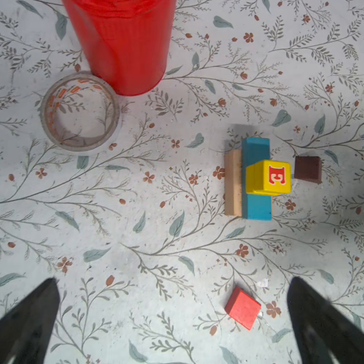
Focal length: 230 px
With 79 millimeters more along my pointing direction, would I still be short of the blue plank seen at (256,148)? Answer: yep
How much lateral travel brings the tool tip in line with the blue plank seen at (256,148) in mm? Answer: right 103 millimeters
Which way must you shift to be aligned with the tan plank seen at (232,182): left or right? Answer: right
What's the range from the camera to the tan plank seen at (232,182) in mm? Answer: 280 millimeters
